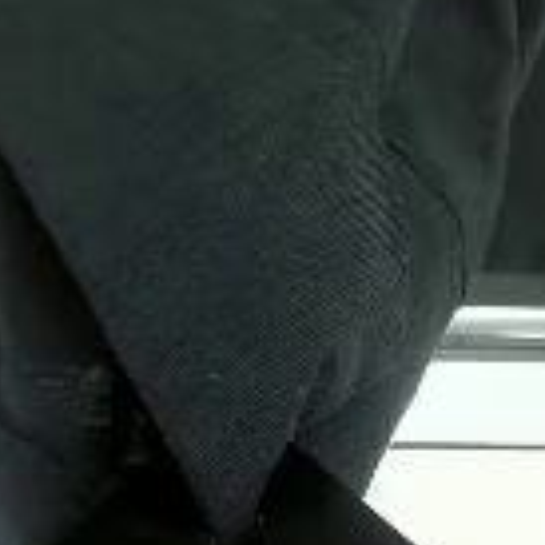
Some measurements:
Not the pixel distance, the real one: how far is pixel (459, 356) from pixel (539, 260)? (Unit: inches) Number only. 2
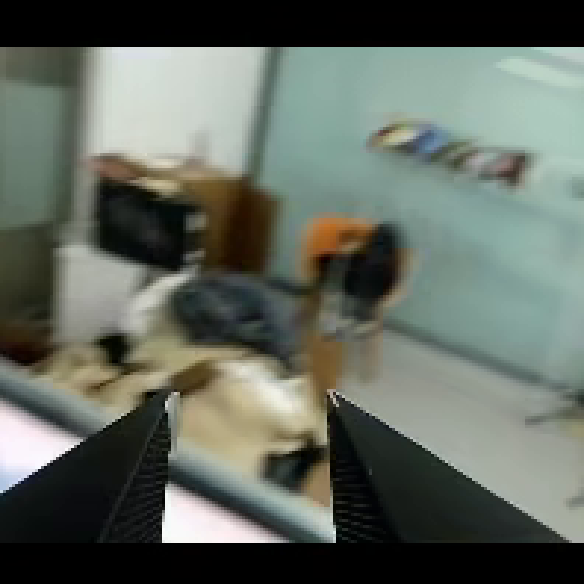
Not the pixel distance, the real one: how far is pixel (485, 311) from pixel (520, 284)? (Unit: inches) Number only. 9
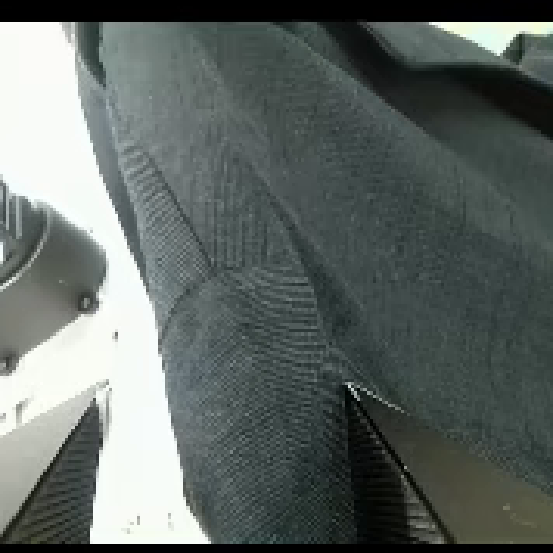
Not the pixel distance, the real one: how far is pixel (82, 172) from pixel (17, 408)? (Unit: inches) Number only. 12
